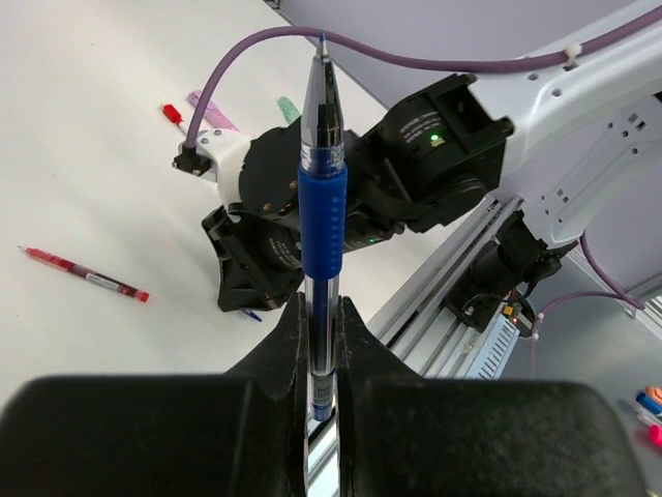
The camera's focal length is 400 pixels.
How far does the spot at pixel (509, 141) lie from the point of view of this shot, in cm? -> It's 25.2 cm away.
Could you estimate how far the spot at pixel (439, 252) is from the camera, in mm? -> It's roughly 636 mm from the lens.
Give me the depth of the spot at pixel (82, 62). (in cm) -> Its depth is about 54.5 cm.
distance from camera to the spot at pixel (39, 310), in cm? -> Approximately 35.2 cm.
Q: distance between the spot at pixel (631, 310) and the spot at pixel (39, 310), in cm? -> I get 92.5 cm.
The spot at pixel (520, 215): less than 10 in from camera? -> No
